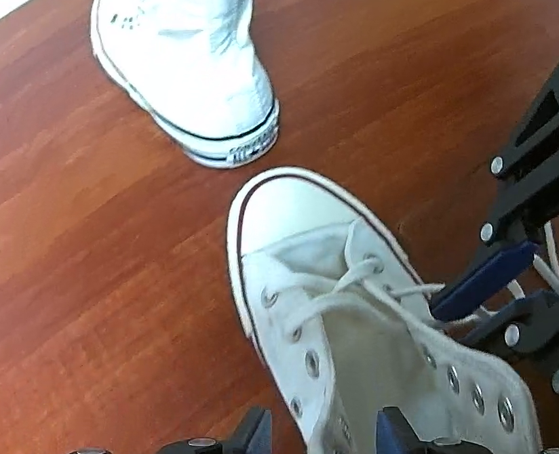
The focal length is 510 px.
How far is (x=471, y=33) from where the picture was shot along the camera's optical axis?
1.205 feet

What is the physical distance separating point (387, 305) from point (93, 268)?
18.5 centimetres

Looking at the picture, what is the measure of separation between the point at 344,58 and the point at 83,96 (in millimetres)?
201

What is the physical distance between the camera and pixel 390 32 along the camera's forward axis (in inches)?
14.65

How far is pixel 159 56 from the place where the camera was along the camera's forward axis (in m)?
0.29

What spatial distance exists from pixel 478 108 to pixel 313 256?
18.7cm

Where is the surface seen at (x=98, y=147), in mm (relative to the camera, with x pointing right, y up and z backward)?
(-127, 59, -340)

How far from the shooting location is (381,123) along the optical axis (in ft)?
1.06

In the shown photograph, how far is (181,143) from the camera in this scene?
0.31 m

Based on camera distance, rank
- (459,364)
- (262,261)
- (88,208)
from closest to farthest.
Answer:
(459,364) < (262,261) < (88,208)

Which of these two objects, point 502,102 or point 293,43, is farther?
point 293,43

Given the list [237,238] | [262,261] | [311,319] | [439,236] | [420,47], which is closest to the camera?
[311,319]

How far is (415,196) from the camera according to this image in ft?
0.96

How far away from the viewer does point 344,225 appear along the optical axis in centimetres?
23.1

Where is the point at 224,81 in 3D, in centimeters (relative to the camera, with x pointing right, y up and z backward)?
(-3.0, 7.9, -26.6)

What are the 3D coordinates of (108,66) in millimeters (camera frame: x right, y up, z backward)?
(-131, 125, -360)

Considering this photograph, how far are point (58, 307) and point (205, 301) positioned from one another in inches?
3.68

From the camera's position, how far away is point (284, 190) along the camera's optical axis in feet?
0.80

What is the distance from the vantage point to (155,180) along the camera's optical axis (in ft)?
1.04

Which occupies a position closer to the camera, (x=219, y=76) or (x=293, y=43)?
(x=219, y=76)

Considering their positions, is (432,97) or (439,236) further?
(432,97)

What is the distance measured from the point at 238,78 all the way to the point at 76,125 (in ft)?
0.52

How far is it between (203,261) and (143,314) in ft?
0.15
